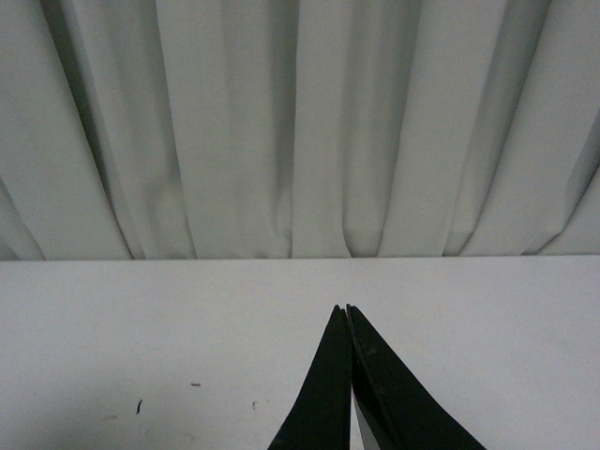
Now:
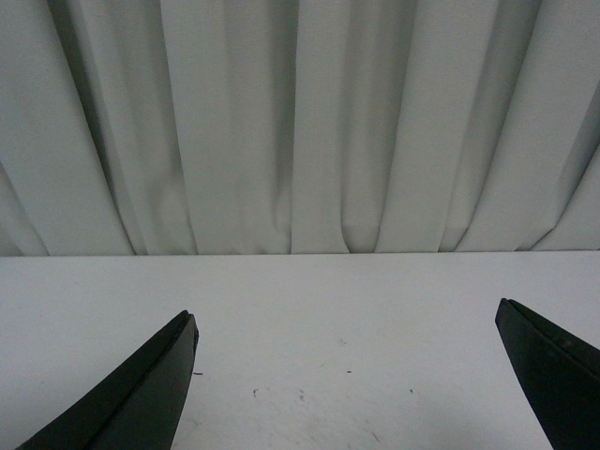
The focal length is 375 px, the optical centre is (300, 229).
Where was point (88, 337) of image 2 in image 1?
[83, 346]
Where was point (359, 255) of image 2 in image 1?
[361, 259]
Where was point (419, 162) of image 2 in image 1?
[423, 165]
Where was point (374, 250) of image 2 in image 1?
[377, 255]
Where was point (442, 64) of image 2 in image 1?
[448, 64]
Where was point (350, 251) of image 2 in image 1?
[352, 256]
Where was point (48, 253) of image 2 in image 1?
[44, 258]
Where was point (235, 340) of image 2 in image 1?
[234, 349]
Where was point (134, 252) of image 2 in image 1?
[132, 256]
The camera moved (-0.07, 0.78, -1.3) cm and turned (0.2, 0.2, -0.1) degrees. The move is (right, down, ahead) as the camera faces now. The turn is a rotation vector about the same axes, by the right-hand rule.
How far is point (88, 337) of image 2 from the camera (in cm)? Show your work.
Same point in image 1: (83, 346)
Lens distortion: small
Without the rotation = (83, 346) rotated by (-0.2, -0.2, 0.1) degrees = (81, 347)
Parallax in y = 347 − 337 = 10 px
Pixels from centre = 347 − 229 = 118 px
Depth = (focal length × move down − pixels from centre × move ahead) / parallax = (375 × 0.78 − 118 × (-1.3)) / 10 = (292.5 − (-153.4)) / 10 = 445.9 / 10 = 44.6 cm
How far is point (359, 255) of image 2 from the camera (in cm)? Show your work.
Same point in image 1: (361, 259)
Lens distortion: small
Without the rotation = (361, 259) rotated by (-0.2, -0.2, 0.1) degrees = (360, 260)
Parallax in y = 260 − 255 = 5 px, too small to triangulate
Estimated depth ≈ 59.4 cm
